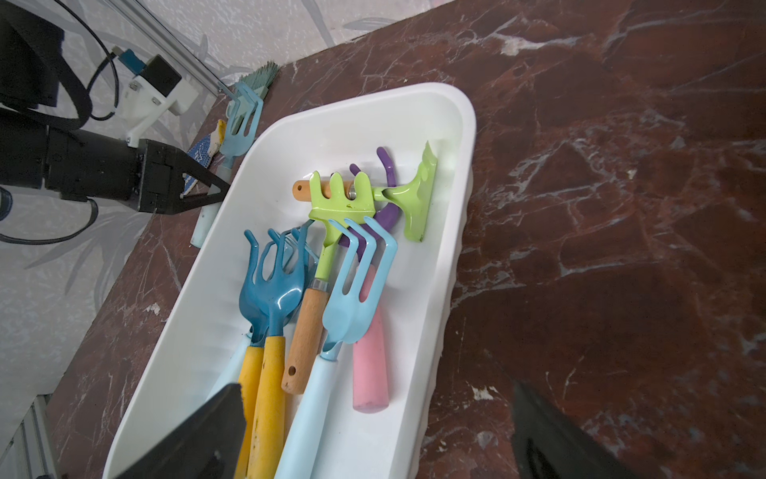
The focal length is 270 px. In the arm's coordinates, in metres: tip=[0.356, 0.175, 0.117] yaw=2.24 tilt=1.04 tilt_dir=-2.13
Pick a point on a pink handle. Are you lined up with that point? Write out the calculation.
Pink handle: at (371, 375)
Spot straight below the gripper: (415, 394)
Gap right in the picture ≈ -0.052 m
Gap up in the picture ≈ 0.012 m
Picture right, in the arm's axes = (cos(yaw), sin(yaw)) = (cos(2.24), sin(2.24)) = (-0.620, 0.784)
Picture up, in the arm's axes = (-sin(yaw), cos(yaw)) = (-0.784, -0.620)
Move = gap right · picture right + gap up · picture up = -0.052 · (-0.620, 0.784) + 0.012 · (-0.784, -0.620) = (0.023, -0.048) m
Target = tip + move = (0.356, 0.175) + (0.023, -0.048) = (0.379, 0.127) m
Length of the move = √(0.023² + (-0.048)²) = 0.053 m
Lined up (within 0.02 m)? 0.053 ≥ 0.02, so no
